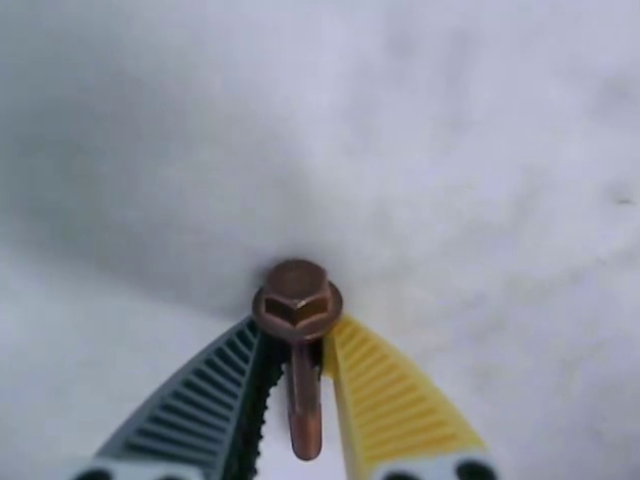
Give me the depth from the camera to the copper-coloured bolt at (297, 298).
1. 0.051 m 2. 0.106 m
2.
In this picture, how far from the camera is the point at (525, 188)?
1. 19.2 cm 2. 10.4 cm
2.
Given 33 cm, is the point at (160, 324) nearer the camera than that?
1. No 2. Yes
2.
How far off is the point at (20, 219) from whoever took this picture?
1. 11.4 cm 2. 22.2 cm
1.
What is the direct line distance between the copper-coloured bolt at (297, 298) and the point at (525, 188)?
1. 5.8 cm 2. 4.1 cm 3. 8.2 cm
1.
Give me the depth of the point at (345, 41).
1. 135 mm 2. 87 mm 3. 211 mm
2.
